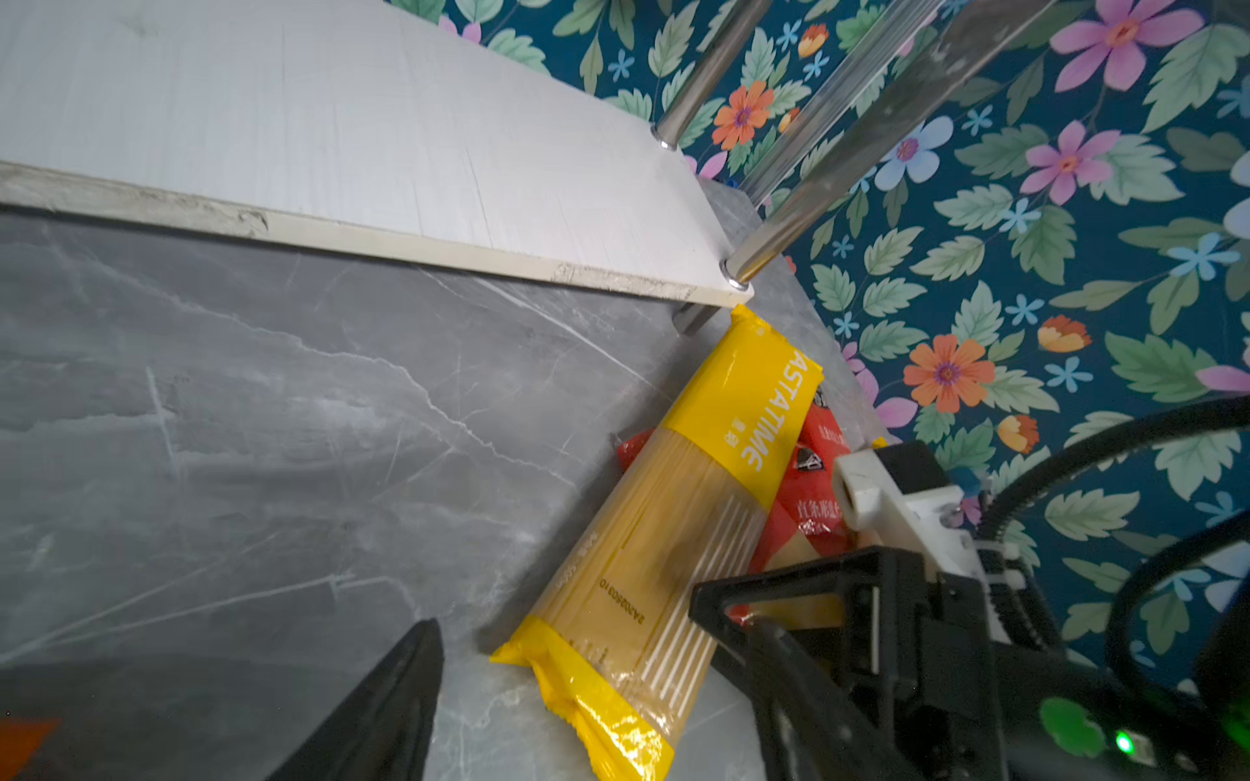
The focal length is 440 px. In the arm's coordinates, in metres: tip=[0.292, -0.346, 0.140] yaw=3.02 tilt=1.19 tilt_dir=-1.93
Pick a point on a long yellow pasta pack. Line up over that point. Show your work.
Long yellow pasta pack: pixel (614, 649)
Spot straight below the gripper: (440, 702)
Error right in the image ≈ 0.067 m
Error up in the image ≈ 0.019 m
Image right, in the arm's axes = (cos(yaw), sin(yaw)) = (cos(3.02), sin(3.02)) = (-0.993, 0.121)
Image up, in the arm's axes = (-sin(yaw), cos(yaw)) = (-0.121, -0.993)
Move = error right * image right + error up * image up = 0.067 * (-0.993, 0.121) + 0.019 * (-0.121, -0.993) = (-0.069, -0.011) m
New position = tip + move = (0.292, -0.346) + (-0.069, -0.011) = (0.223, -0.357) m
Length of the move = sqrt((-0.069)^2 + (-0.011)^2) = 0.070 m
Lined up already (within 0.02 m)? 0.070 >= 0.02, so no
